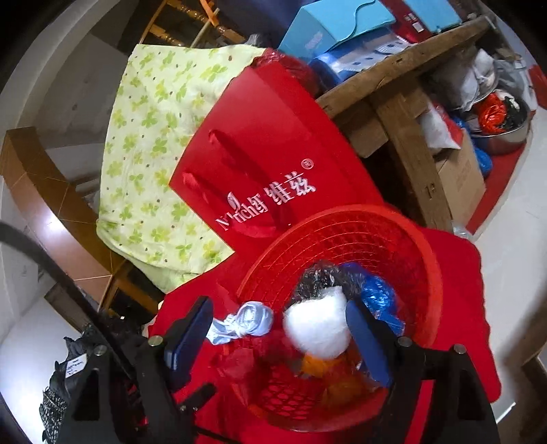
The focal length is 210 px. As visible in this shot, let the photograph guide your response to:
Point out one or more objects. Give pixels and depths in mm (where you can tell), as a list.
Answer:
- red Nilrich paper bag (270, 164): 261 mm
- red mesh basket (393, 236)
- wooden shelf (393, 102): 314 mm
- white crumpled plastic bag (318, 331): 160 mm
- pale blue-white wrapper (246, 321): 199 mm

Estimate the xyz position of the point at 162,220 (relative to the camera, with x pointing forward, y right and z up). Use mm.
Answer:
(1085, -659, 118)

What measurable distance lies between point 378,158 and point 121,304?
159.0 centimetres

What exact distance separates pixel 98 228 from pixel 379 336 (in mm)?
1614

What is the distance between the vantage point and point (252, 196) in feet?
1.080

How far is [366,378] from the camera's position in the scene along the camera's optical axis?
0.138 m

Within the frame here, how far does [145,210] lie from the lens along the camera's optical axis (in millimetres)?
1065

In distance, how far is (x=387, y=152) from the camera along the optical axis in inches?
15.65

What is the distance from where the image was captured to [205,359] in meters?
0.474

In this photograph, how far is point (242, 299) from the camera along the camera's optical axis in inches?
10.51

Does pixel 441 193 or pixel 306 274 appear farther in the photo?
pixel 441 193

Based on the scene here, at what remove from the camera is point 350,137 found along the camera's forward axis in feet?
1.158

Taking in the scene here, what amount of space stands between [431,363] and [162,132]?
4.200 feet

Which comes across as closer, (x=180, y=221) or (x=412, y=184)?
(x=412, y=184)

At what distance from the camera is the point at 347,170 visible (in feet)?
0.768

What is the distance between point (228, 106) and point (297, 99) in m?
0.081

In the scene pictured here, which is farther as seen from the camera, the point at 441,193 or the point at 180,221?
the point at 180,221

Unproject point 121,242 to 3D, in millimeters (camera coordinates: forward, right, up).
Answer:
(1068, -989, -12)
